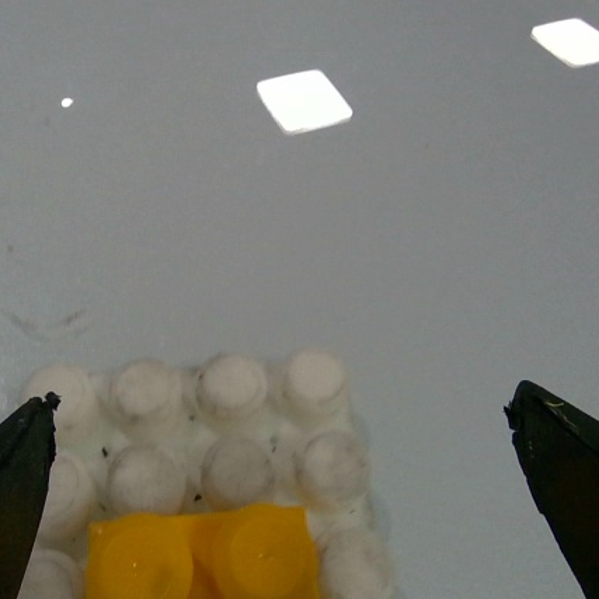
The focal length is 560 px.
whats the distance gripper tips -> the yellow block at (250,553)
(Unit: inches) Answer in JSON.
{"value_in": 2.3}

